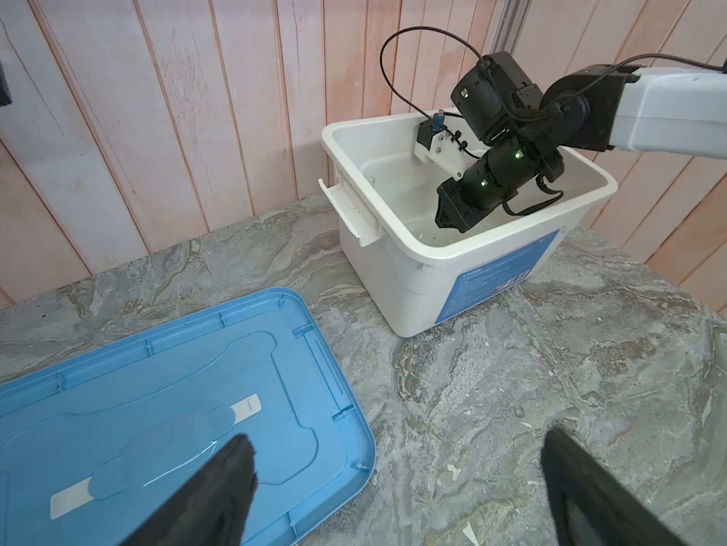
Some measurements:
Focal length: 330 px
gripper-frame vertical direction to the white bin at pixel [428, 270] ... down
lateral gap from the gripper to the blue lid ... left: 11.4 inches
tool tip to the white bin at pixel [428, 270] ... 8.6 inches
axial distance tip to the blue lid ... 5.2 inches
